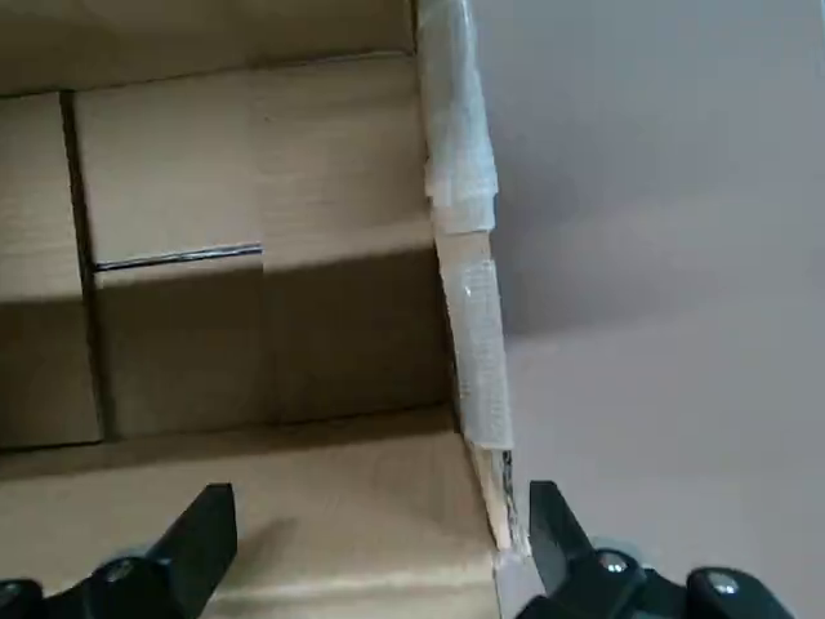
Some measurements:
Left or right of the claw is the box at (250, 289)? The answer is left.
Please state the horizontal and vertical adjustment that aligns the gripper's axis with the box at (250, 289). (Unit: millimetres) The gripper should go 95 millimetres left and 50 millimetres up.
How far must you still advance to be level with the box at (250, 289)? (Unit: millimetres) Looks like 166 millimetres.
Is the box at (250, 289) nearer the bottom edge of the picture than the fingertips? No.
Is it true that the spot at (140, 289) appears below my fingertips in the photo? No.
